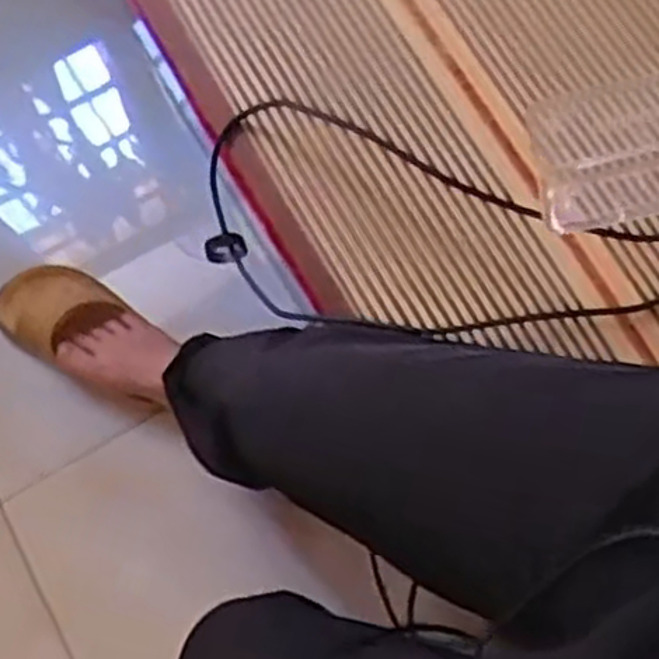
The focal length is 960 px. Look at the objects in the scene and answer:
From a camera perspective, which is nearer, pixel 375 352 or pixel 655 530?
pixel 655 530

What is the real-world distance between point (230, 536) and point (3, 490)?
0.926 ft

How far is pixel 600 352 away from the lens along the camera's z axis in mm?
632

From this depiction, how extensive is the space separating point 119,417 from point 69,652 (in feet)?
0.887

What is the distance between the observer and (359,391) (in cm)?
58.8

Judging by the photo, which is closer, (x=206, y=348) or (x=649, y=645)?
(x=649, y=645)

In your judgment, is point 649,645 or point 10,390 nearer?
point 649,645

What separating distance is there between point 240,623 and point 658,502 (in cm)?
33.9

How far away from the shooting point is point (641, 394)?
20.78 inches

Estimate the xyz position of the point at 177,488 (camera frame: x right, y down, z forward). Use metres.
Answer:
(-0.166, 0.175, 1.071)

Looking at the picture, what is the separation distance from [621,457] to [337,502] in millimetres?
177

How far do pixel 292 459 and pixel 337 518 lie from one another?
0.049 m

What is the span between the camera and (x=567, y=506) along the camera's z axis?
504 mm

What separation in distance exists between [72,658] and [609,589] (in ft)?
2.259

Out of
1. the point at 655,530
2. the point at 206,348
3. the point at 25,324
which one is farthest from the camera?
the point at 25,324

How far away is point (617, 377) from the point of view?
54.5 cm

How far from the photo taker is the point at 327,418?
58.7 cm

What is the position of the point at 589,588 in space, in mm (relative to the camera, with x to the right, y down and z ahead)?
(138, 137, 505)

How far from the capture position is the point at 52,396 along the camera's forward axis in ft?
3.837

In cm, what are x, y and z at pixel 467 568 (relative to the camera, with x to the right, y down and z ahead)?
(7.8, 13.5, 54.2)

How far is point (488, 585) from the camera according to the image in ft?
1.754

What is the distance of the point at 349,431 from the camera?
1.899ft

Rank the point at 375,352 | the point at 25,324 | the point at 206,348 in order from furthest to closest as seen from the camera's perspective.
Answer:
the point at 25,324, the point at 206,348, the point at 375,352
